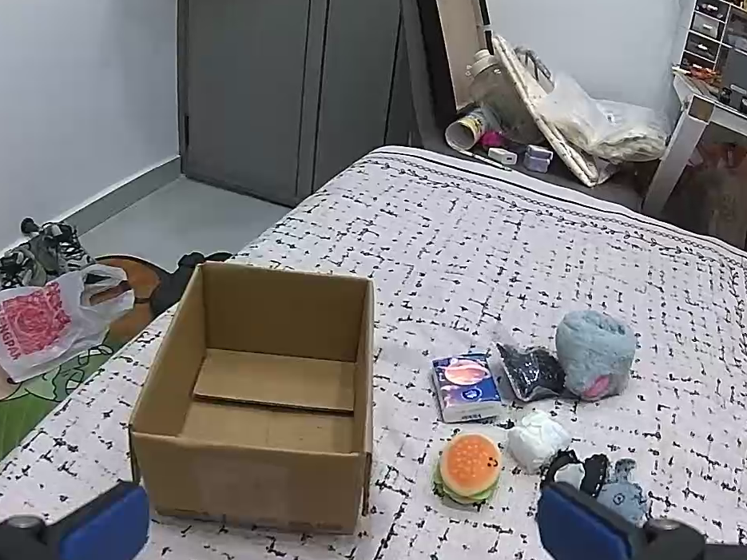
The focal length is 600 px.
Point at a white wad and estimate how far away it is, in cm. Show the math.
Position in the image: (538, 440)
Edges: (512, 460), (556, 422)
Apparent span = √((556 - 512)² + (460 - 422)²) = 58 px
Real span ≈ 4.9 cm
Distance = focal length · real span / apparent span = 600 · 4.9 / 58 = 50.7 cm
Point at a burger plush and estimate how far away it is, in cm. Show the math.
Position in the image: (468, 468)
Edges: (438, 459), (500, 477)
Apparent span = √((500 - 438)² + (477 - 459)²) = 65 px
Real span ≈ 5.1 cm
Distance = focal length · real span / apparent span = 600 · 5.1 / 65 = 47.1 cm
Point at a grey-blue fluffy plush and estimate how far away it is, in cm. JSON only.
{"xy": [594, 354], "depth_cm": 50.3}
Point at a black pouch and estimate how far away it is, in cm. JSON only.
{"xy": [530, 370], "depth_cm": 53.0}
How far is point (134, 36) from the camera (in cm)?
147.0
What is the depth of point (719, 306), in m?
0.70
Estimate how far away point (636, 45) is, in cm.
112.3
